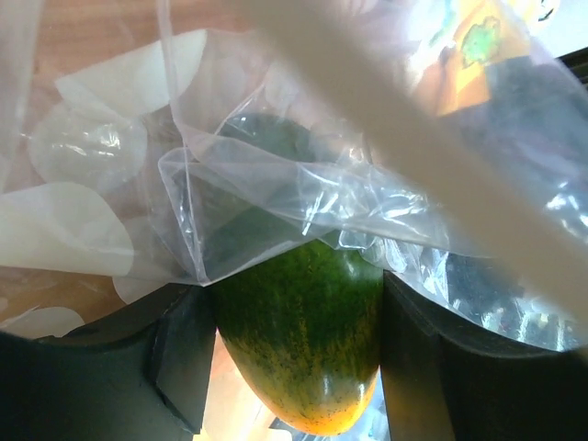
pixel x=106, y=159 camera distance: 9.7cm
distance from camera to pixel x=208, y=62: 11.5cm
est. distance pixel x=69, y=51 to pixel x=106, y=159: 2.7cm
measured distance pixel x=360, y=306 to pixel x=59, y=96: 9.7cm
